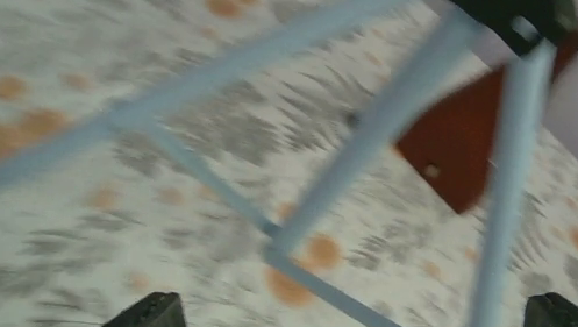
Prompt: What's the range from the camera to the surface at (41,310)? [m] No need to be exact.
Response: About 0.30 m.

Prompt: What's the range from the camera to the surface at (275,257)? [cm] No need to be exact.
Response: About 33 cm.

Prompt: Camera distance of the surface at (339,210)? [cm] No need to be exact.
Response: About 43 cm.

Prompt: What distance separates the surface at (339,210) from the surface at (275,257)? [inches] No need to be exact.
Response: About 5 in.

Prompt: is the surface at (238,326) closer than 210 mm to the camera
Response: Nope.

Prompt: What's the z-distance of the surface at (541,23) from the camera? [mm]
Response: About 168 mm.

